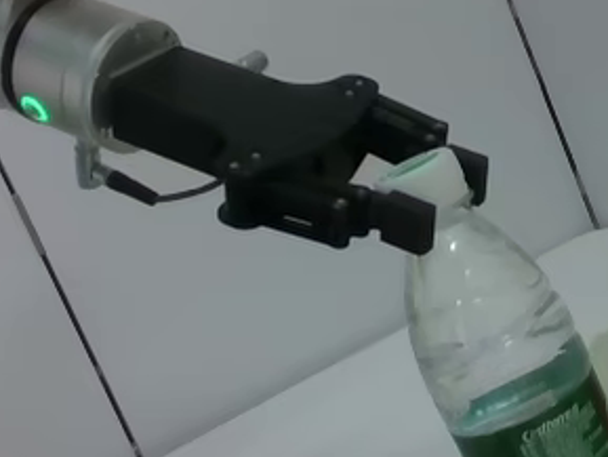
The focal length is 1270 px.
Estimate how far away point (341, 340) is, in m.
0.973
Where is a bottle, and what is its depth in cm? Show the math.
Location: (503, 359)
Endpoints: (447, 423), (587, 354)
Size in the image = √((587 − 447)² + (423 − 354)²) = 156 px
Physical size ≈ 6.0 cm
Depth = focal length × physical size ÷ size in the image = 1270 × 6.0 ÷ 156 = 48.8 cm
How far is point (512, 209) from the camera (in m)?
1.022
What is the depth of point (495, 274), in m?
0.476
